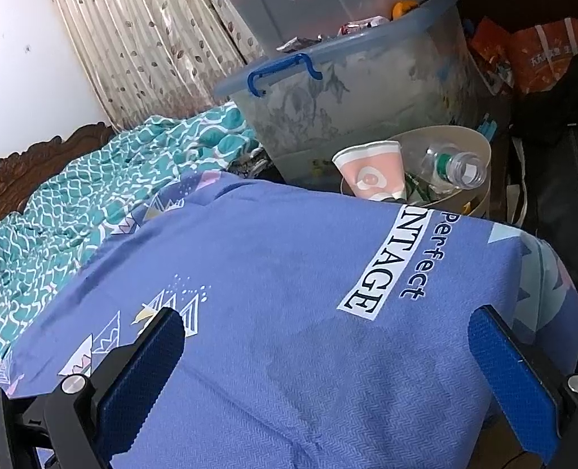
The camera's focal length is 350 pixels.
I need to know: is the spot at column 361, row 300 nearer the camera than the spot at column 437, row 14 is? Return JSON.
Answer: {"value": true}
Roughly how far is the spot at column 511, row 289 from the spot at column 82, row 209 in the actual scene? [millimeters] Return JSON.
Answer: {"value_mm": 1798}
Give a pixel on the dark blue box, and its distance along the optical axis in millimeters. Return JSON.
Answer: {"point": null, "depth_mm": null}
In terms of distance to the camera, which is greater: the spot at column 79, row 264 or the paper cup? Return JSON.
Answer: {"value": "spot at column 79, row 264"}
